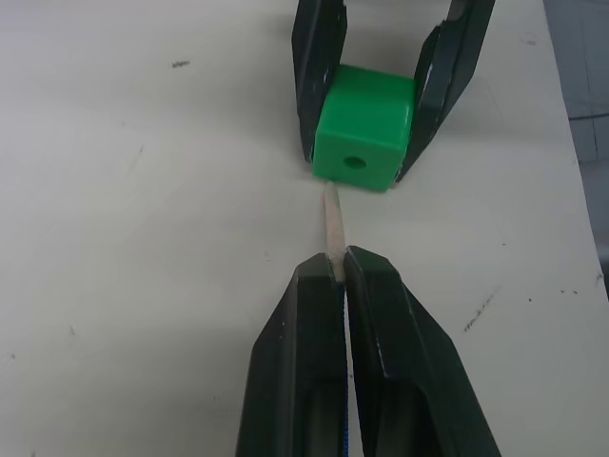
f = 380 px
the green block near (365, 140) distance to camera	116 mm.
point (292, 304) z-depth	72 mm.
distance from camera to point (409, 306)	69 mm.
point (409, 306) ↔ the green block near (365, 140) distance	62 mm.
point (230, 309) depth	119 mm.
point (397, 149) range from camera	115 mm.
